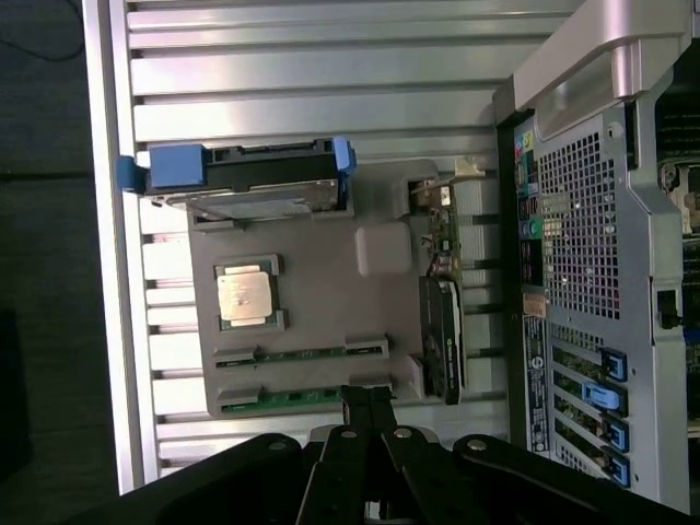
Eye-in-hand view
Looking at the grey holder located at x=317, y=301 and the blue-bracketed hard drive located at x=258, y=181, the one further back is the grey holder.
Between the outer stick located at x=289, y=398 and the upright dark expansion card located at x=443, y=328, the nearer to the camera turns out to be the upright dark expansion card.
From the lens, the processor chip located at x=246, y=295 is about 0.356 m away.
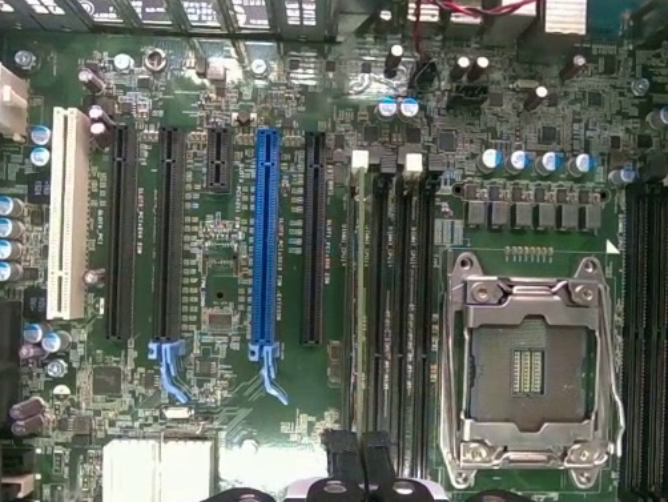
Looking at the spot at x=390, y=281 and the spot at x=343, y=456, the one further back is the spot at x=390, y=281.
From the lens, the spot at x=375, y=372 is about 0.224 m away.
